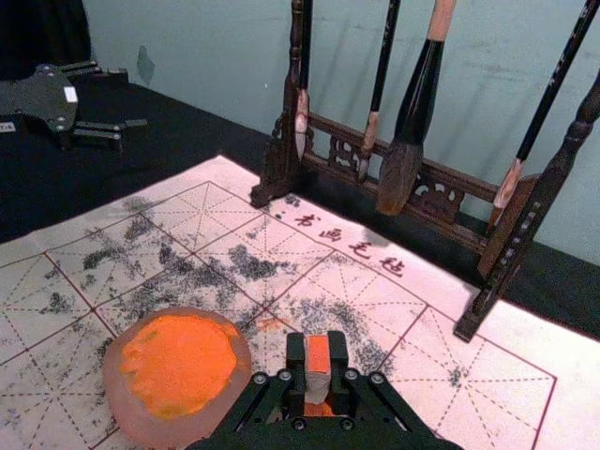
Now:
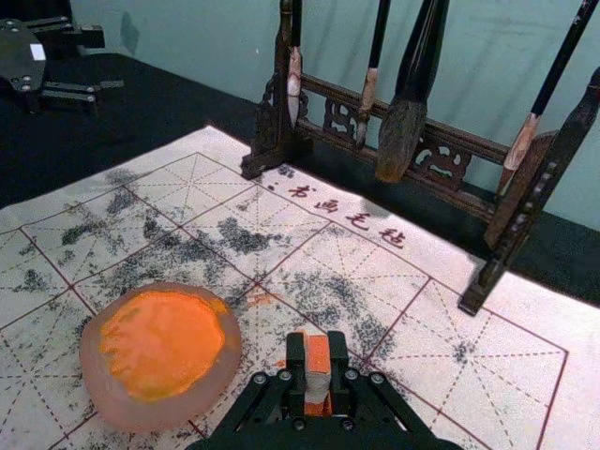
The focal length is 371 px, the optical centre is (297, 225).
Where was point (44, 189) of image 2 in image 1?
[66, 216]
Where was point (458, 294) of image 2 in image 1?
[454, 321]
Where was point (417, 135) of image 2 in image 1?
[415, 173]
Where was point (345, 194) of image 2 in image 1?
[348, 223]
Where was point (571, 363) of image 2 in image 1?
[559, 389]
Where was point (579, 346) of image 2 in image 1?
[567, 373]
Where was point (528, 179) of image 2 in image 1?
[515, 217]
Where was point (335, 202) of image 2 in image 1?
[338, 231]
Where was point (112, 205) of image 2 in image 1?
[130, 232]
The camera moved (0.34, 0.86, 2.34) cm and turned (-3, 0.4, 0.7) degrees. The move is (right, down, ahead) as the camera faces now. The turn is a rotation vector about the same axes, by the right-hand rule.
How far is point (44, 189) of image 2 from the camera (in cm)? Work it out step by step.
In image 1: (66, 216)
Lens distortion: small
Corrected for the turn = (66, 216) rotated by (3, -0.4, -0.7) degrees = (62, 199)
Shift in x = 62 − 44 = 18 px
Pixels from centre = 62 − 297 = -235 px
Depth = (focal length × move right − pixels from centre × move ahead) / shift = (371 × 0.34 − (-235) × 2.34) / 18 = (126.14 − (-549.9)) / 18 = 676.04 / 18 = 37.6 cm
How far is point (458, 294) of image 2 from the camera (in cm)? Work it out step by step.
In image 1: (454, 321)
Lens distortion: small
Corrected for the turn = (454, 321) rotated by (3, -0.4, -0.7) degrees = (450, 298)
Shift in x = 450 − 458 = -8 px, too small to triangulate
Depth by eye ≈ 28.5 cm
